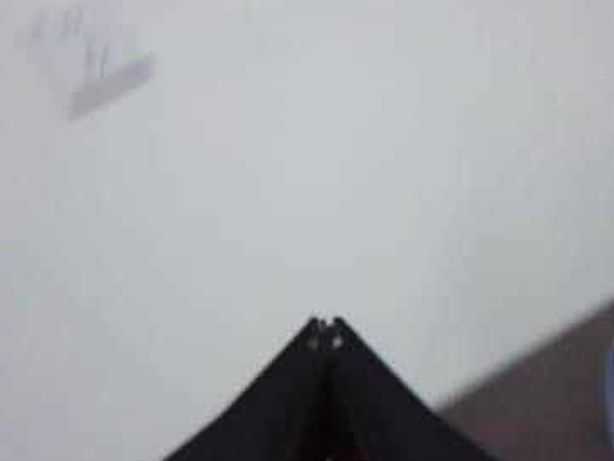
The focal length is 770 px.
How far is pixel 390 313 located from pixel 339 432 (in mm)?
680

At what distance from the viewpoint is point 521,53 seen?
2.684 ft

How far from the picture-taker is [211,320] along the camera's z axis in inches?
29.19

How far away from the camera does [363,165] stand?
30.81 inches

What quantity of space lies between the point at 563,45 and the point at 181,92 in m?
0.415

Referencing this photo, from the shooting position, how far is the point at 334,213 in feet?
2.542

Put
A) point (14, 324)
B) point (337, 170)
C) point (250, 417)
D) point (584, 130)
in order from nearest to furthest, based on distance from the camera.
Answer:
point (250, 417) → point (14, 324) → point (337, 170) → point (584, 130)

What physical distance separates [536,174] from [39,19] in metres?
0.520

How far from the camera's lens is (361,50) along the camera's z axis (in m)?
0.785

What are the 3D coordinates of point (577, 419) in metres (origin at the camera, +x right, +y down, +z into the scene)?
(0.371, 0.258, 1.069)

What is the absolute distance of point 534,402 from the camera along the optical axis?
109.8cm

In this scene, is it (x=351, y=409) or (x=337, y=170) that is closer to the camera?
(x=351, y=409)

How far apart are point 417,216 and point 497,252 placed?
93 millimetres

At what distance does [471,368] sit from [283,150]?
0.289 metres

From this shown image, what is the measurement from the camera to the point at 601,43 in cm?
83.4

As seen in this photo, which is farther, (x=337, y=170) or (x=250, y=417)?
(x=337, y=170)

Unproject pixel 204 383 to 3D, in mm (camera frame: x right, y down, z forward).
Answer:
(-95, 143, 734)

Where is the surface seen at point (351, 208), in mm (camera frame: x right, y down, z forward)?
(45, -22, 778)

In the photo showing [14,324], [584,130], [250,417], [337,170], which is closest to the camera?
[250,417]

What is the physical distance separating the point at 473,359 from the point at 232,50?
393mm

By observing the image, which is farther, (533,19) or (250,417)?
(533,19)

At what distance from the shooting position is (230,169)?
753 millimetres

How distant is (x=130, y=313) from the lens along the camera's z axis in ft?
2.379
